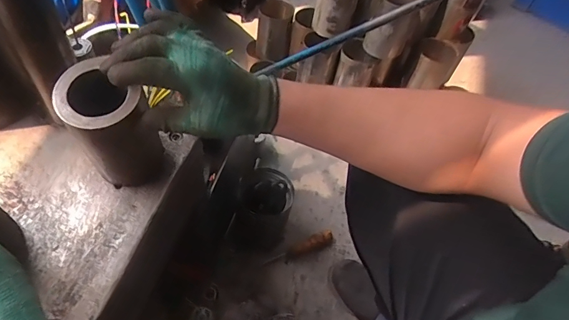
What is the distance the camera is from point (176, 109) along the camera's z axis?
38.2 centimetres

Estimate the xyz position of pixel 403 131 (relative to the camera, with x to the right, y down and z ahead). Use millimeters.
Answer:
(115, -27, 413)

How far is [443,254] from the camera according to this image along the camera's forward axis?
502 mm

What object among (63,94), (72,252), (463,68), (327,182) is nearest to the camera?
(63,94)

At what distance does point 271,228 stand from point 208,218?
15.0 cm

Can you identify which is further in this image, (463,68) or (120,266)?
(463,68)

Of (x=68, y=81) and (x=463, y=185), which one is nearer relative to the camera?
(x=68, y=81)

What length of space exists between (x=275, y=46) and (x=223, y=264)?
0.602 metres

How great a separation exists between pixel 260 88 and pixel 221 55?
5.2 cm

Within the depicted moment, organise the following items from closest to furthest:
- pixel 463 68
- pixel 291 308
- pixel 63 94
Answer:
pixel 63 94 → pixel 291 308 → pixel 463 68

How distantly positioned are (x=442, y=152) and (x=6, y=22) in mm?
475

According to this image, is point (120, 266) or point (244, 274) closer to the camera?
point (120, 266)

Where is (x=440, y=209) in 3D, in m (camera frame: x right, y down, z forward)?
(0.177, 0.059, 0.485)

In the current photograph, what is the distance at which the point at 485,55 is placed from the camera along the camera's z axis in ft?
4.582

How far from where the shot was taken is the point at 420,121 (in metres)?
0.410

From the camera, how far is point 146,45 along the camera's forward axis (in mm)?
363

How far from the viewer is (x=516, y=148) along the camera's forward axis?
15.70 inches

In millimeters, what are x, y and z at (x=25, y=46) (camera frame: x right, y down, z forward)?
(-296, -130, 427)

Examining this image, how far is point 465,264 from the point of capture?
49.9cm

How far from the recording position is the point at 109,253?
0.425 meters

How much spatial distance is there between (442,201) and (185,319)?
57.0 cm

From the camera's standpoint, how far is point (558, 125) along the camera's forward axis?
0.371m

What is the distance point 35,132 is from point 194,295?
0.469m
